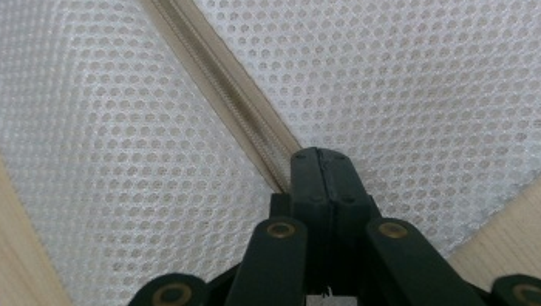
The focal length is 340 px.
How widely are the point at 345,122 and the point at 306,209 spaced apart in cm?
3.4

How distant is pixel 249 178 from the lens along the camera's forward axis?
9.8 centimetres

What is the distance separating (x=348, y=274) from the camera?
74 mm

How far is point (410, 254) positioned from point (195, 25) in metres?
0.089

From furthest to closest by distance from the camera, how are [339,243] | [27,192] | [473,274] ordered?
1. [27,192]
2. [473,274]
3. [339,243]

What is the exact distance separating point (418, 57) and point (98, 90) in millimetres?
95

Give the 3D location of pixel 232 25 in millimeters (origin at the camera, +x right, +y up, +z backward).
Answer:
(-12, 41, -109)

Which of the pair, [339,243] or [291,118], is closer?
[339,243]

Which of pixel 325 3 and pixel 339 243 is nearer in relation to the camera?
pixel 339 243

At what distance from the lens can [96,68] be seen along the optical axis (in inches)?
4.12

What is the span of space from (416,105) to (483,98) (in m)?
0.018

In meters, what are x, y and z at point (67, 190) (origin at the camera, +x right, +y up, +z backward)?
(-0.062, -0.012, -0.105)

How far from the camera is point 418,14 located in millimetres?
93

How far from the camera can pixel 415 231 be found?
0.067 meters

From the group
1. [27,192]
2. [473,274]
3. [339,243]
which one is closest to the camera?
[339,243]

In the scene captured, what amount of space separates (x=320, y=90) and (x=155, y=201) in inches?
2.28

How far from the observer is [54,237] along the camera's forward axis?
0.114 meters

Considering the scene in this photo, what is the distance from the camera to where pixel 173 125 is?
0.332 feet

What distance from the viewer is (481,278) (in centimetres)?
9.7

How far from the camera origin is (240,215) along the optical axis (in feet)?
0.320

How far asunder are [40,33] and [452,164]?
0.132 meters

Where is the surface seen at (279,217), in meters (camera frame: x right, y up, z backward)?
(0.002, -0.014, -0.073)
